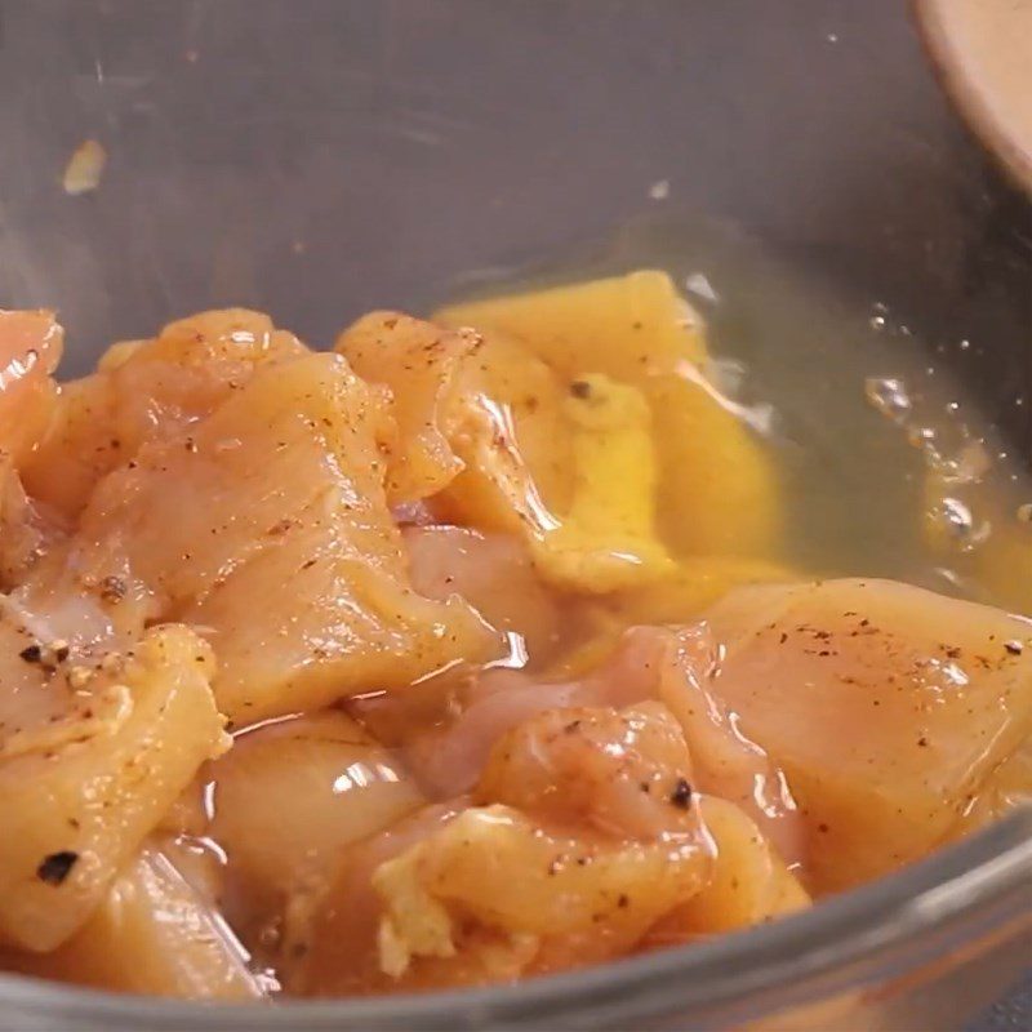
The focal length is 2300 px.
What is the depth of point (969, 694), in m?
0.238
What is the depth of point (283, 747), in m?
0.241
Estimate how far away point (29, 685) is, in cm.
23.3
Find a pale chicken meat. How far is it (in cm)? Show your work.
Position in the image: (279, 541)
Opposite edges: (174, 436), (410, 680)
Apparent size = sqrt((410 - 174)**2 + (680 - 436)**2) = 339 px
Physical size ~ 3.7 cm
Distance = focal length * physical size / apparent size = 2300 * 3.7 / 339 = 25.1 cm
